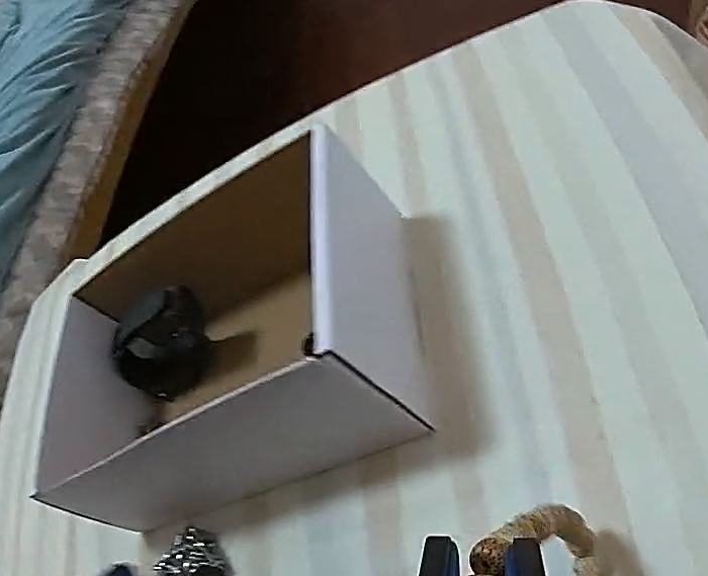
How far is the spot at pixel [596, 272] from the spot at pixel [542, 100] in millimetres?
116 millimetres
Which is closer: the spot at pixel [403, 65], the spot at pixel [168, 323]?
the spot at pixel [168, 323]
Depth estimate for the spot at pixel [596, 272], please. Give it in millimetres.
230 millimetres
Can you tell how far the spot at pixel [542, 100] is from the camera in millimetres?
301 millimetres
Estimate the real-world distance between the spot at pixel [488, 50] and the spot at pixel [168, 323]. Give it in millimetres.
236 millimetres
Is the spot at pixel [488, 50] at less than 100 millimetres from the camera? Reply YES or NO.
NO
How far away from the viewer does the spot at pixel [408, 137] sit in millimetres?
344 millimetres
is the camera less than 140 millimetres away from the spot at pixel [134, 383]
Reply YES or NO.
NO
